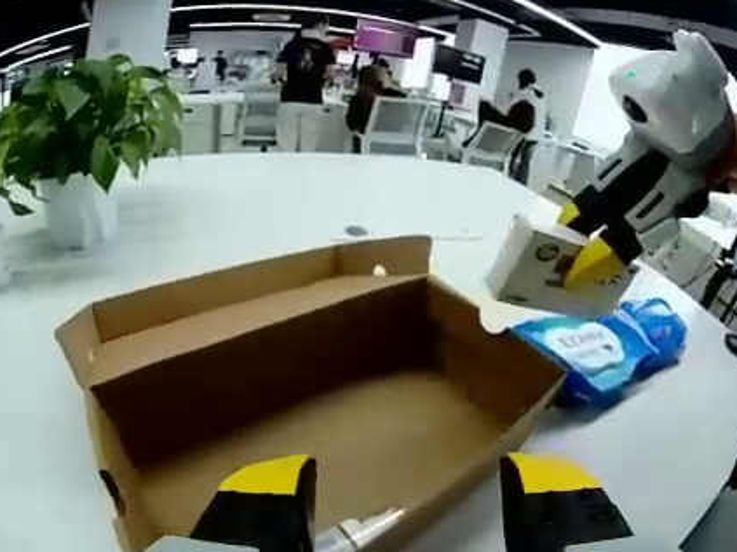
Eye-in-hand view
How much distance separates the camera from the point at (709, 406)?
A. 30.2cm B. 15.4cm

A. 30.2cm

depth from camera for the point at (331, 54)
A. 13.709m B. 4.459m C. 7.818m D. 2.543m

D. 2.543m

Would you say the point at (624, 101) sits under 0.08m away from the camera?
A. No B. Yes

A. No

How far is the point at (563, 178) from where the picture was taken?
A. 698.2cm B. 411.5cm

B. 411.5cm

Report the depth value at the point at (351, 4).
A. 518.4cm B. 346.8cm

A. 518.4cm

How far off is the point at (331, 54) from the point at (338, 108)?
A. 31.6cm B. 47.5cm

B. 47.5cm

